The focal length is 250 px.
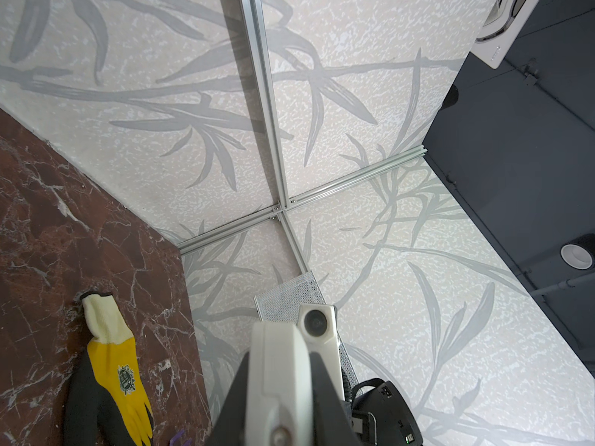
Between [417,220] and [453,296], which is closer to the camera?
[453,296]

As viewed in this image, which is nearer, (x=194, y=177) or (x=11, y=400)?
(x=11, y=400)

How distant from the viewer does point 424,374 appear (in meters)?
0.701

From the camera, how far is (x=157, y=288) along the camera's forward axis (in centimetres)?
59.2

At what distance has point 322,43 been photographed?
50.8 cm

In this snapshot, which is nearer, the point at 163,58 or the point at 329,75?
the point at 163,58

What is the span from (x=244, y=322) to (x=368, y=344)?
1.210ft

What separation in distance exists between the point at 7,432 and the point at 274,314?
495mm

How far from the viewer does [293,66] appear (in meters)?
0.520

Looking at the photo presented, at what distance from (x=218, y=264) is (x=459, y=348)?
74.9 centimetres

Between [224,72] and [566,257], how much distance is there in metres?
2.166

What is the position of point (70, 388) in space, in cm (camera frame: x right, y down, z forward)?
(-27.4, 18.7, 29.5)

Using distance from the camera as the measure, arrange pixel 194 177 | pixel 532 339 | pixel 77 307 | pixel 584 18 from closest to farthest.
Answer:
1. pixel 77 307
2. pixel 194 177
3. pixel 532 339
4. pixel 584 18

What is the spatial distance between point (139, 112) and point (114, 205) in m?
0.197

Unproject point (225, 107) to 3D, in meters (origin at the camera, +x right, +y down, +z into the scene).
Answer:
(-0.153, -0.229, 0.532)

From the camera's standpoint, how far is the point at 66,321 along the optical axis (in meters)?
0.326

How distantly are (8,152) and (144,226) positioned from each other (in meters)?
0.323

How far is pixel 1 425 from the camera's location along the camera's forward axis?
0.224 meters

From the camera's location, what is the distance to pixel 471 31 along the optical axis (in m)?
0.637

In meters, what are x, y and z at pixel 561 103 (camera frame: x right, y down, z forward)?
(2.032, -0.864, 2.065)

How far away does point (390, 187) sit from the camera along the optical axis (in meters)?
0.933

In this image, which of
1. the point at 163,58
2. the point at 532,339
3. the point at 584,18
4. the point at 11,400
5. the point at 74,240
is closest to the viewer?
the point at 11,400

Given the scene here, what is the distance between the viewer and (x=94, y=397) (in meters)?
0.303
